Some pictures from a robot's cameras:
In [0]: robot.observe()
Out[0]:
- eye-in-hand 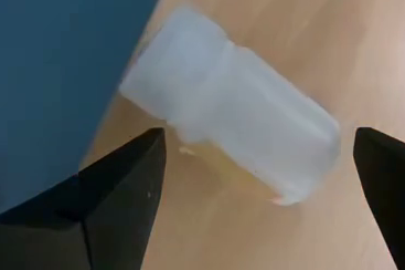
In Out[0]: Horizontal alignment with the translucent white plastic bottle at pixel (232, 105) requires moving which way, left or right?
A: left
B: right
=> A
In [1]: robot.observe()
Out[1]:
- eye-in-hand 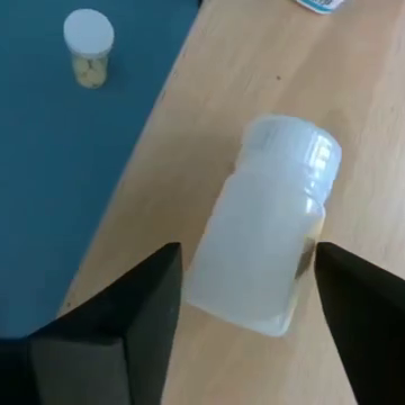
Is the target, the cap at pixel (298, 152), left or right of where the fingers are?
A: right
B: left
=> A
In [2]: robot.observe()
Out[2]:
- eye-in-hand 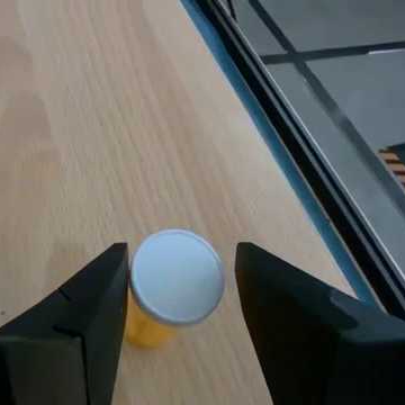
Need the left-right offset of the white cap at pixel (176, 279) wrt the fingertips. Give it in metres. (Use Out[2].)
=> Left: 0.005 m.
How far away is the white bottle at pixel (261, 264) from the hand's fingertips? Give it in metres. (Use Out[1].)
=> 0.010 m.
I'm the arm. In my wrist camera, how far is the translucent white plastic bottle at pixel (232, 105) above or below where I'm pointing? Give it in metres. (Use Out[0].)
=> Up: 0.014 m.
